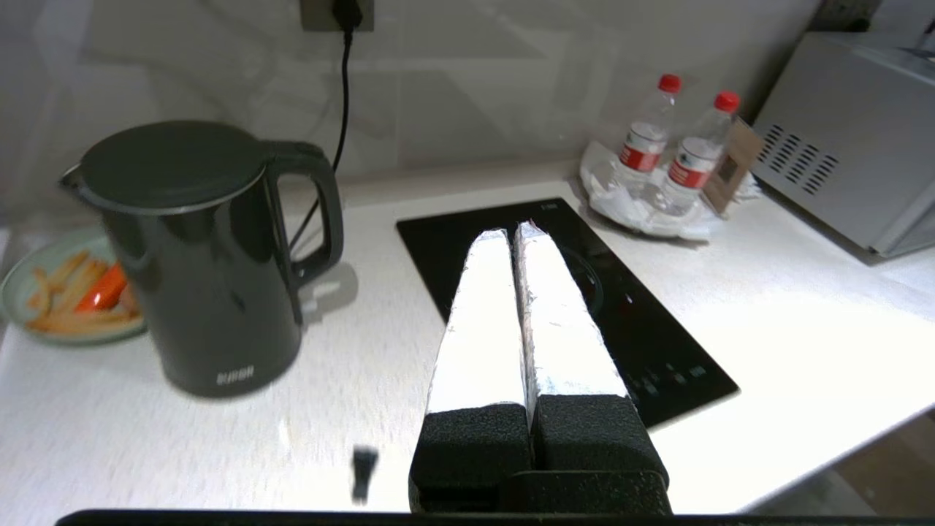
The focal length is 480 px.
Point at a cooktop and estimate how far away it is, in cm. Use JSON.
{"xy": [673, 377], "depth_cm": 58.2}
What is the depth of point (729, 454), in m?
0.52
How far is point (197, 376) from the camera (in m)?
0.46
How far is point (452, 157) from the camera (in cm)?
79.0
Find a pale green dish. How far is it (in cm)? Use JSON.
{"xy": [37, 258], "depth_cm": 55.7}
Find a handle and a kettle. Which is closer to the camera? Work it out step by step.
Handle: at (296, 158), depth ≈ 41.5 cm
Kettle: at (177, 177), depth ≈ 35.4 cm
Comparison: 35.4 < 41.5
Closer to the camera: kettle
